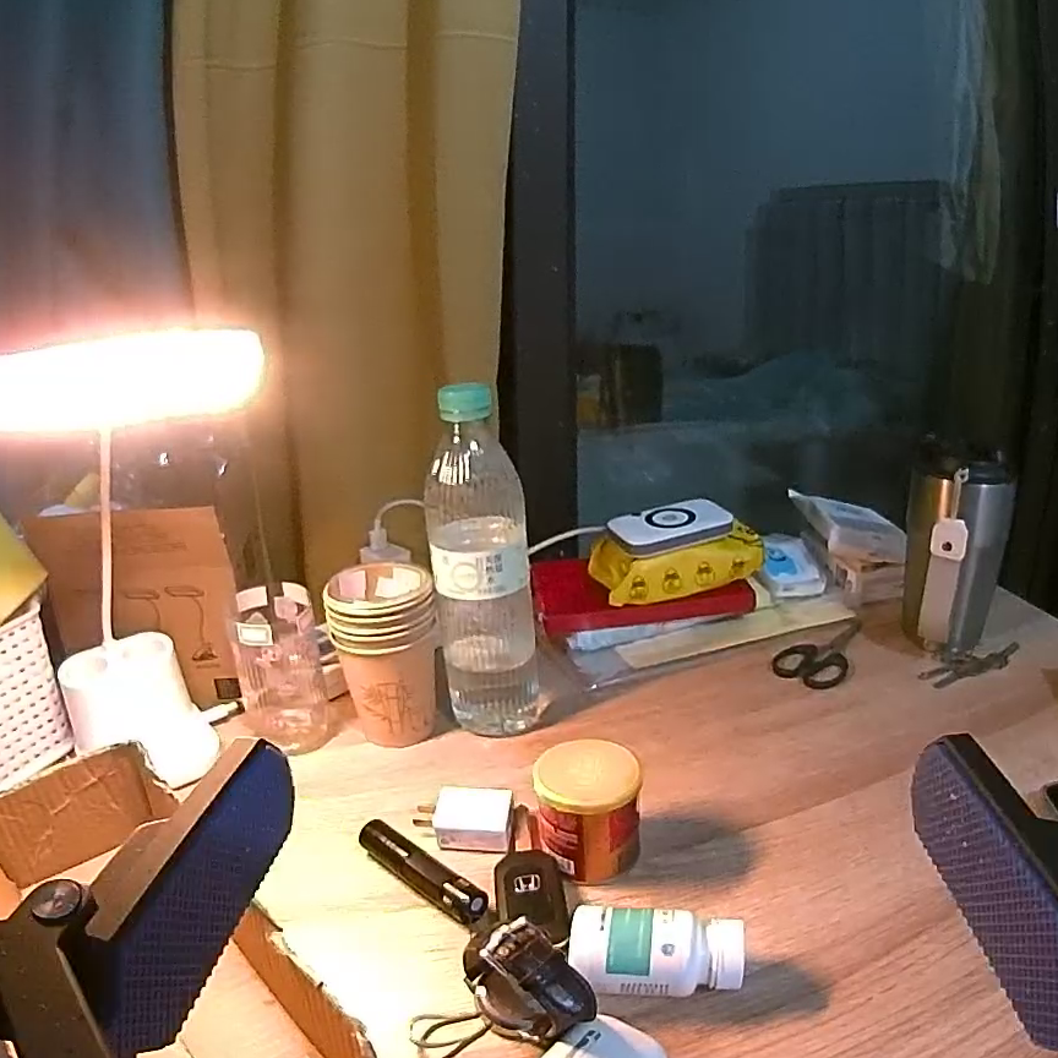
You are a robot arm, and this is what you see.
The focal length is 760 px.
> Imagine wiping the image blank with a sideways stroke beginning at the left border. Does the brown cardboard box at pixel x=174, y=572 vanish ahead of the centre point?
yes
> A horizontal line sweeps down the photo from the top edge. Which of the pill bottle at pixel x=623, y=948 or the yellow lid does it touch first?
the yellow lid
> Would the horizontal pixel coordinate of the centre be smaller than that of the brown cardboard box at pixel x=174, y=572?
no
